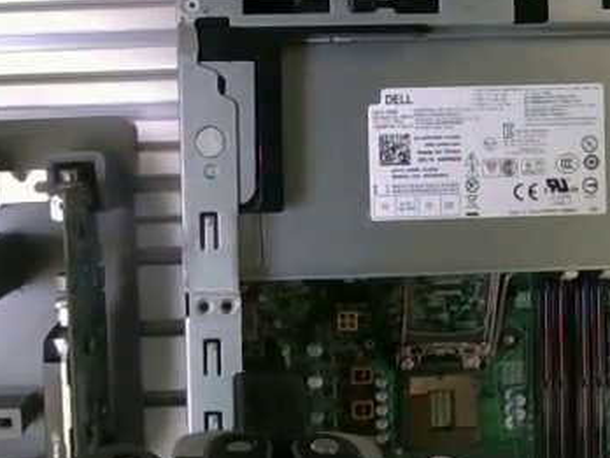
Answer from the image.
1. How far away from the viewer does the surface at column 200, row 7 sit? Roughly is fine.
205 mm
2. Would you say the surface at column 519, row 237 sits under 100 mm away from the camera? (yes/no)
No
3. Under 200 mm from the camera, the surface at column 146, row 97? (yes/no)
No
4. Which sits further from the lens, the surface at column 519, row 264 or the surface at column 158, row 365?
The surface at column 158, row 365
5. From the camera's point of view, is the surface at column 454, row 207 or the surface at column 79, row 97 farther away?
The surface at column 79, row 97
